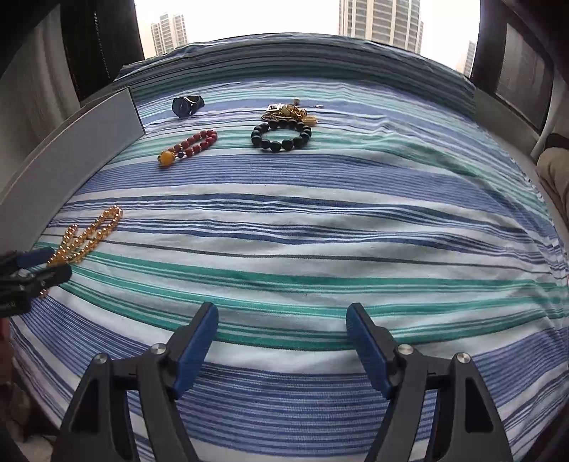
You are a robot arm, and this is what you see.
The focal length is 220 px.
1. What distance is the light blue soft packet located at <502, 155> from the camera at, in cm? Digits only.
light blue soft packet not visible
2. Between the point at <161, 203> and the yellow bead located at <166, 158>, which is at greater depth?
yellow bead located at <166, 158>
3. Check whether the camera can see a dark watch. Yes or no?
yes
